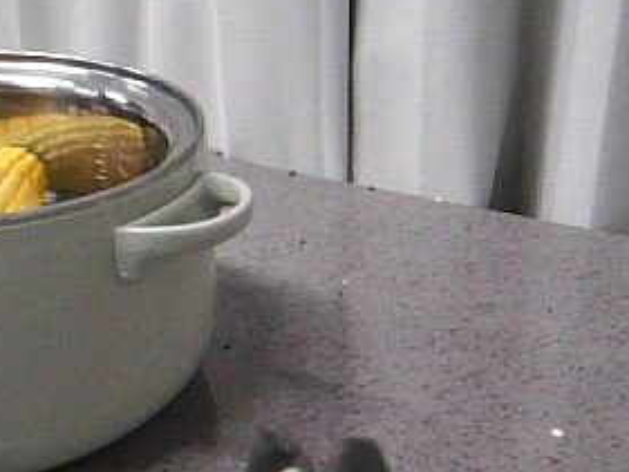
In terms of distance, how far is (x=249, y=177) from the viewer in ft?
2.683

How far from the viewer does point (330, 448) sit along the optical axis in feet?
1.694

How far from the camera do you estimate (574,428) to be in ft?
1.756

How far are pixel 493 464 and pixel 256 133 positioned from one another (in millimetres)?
403

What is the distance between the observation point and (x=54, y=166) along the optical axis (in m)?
0.607

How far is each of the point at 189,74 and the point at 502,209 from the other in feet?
0.878

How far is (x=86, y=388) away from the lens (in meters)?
0.460

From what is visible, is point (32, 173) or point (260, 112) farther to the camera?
point (260, 112)

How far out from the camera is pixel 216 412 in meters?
0.542

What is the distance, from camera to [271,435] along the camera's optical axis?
0.525m

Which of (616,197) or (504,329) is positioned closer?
(504,329)

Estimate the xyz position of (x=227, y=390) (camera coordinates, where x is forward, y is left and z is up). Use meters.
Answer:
(0.559, 0.044, -0.079)

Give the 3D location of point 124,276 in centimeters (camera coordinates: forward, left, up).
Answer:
(44.9, 7.8, -1.6)

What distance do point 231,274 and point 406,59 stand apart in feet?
0.697

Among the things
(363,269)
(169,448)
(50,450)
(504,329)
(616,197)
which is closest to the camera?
(50,450)

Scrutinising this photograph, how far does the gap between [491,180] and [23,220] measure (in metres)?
0.464

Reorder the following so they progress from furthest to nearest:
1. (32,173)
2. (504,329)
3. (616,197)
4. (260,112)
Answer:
1. (260,112)
2. (616,197)
3. (504,329)
4. (32,173)

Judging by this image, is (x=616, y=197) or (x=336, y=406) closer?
(x=336, y=406)

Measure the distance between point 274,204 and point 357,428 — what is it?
0.274 m

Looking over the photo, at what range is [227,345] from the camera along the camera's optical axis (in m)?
0.601

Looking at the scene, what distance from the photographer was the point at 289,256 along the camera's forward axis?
70.2 centimetres

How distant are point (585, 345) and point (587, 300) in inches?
2.09

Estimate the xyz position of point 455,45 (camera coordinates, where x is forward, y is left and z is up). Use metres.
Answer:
(0.760, -0.098, 0.133)
